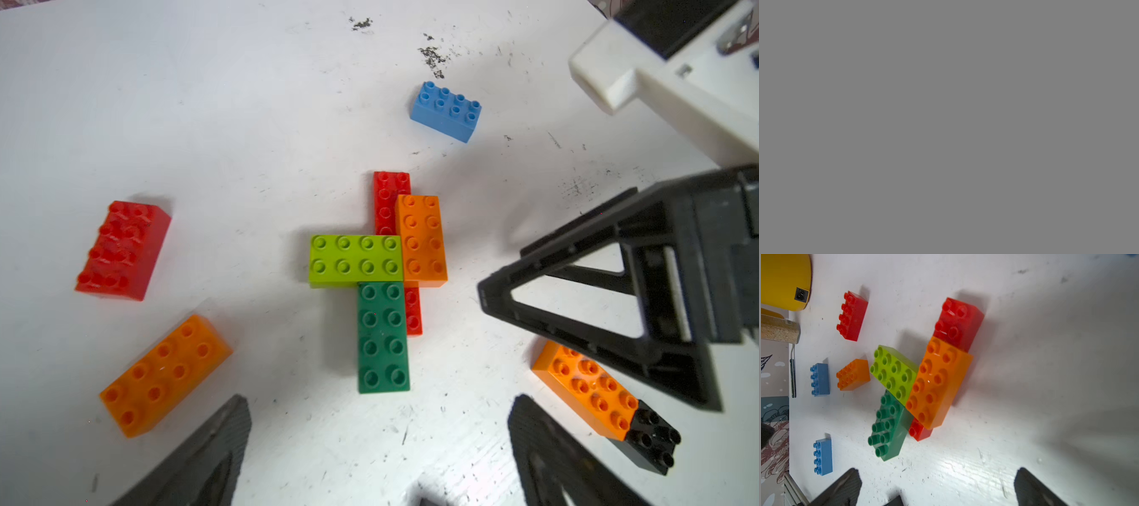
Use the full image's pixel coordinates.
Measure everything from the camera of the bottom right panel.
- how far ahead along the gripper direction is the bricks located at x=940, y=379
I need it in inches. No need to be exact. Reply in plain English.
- Only counting the approach direction, the bricks located at x=940, y=379 is forward of the fingertip plane by 2 in.
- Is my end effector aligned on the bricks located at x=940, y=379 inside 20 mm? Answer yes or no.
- No
